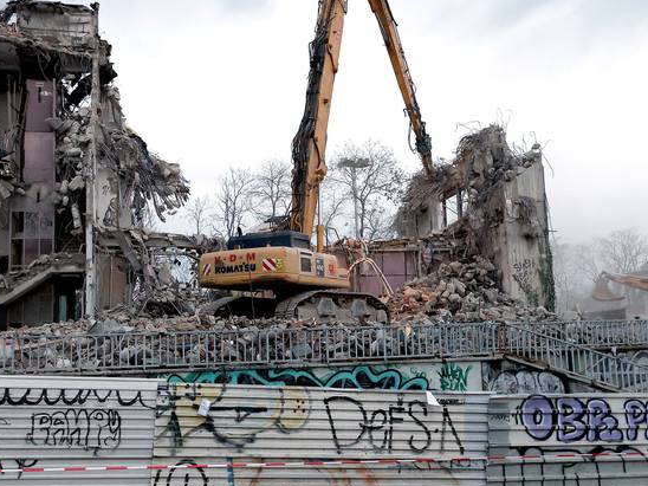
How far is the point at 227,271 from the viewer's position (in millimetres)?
17983

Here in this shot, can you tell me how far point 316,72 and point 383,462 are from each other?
44.7ft

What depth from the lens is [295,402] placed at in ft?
30.5

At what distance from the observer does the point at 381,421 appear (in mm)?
9440

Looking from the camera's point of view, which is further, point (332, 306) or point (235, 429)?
point (332, 306)

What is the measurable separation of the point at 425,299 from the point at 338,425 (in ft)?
53.4

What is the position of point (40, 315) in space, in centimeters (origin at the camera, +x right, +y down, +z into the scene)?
(-1068, 272, 2798)

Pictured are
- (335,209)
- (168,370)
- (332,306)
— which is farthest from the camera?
(335,209)

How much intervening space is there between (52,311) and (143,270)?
14.1 ft

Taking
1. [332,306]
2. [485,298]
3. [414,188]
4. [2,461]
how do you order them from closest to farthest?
[2,461]
[332,306]
[485,298]
[414,188]

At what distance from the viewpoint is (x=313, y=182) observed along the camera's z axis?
787 inches

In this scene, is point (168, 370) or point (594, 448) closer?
point (594, 448)

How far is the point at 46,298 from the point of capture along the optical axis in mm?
28025

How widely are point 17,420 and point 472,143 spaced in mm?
23204

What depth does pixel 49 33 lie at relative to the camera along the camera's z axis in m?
28.5

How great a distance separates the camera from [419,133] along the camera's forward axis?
2849cm

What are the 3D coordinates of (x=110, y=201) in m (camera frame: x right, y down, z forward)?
(-7.98, -1.55, 27.73)

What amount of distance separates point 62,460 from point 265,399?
2.49 m

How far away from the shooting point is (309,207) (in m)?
19.9

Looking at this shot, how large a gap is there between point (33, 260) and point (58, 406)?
20.3m

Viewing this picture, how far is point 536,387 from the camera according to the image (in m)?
16.6

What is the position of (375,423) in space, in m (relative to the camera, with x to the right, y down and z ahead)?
(0.63, 2.22, 9.43)

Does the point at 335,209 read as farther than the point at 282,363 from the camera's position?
Yes
